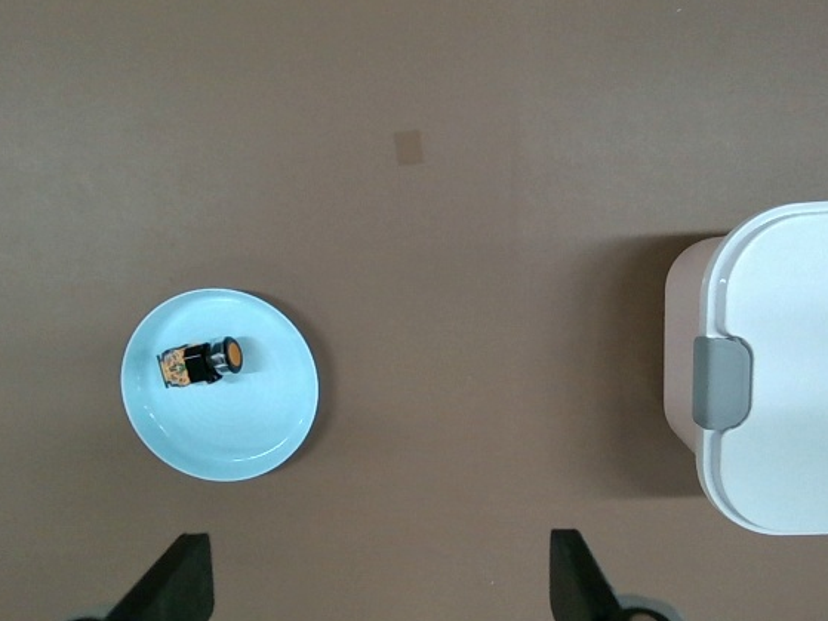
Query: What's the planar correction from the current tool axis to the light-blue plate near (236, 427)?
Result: 17.0 centimetres to the left, 7.1 centimetres down
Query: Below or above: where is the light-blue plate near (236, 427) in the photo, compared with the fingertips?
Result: above
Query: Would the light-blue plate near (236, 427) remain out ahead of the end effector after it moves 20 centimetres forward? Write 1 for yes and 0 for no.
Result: 1
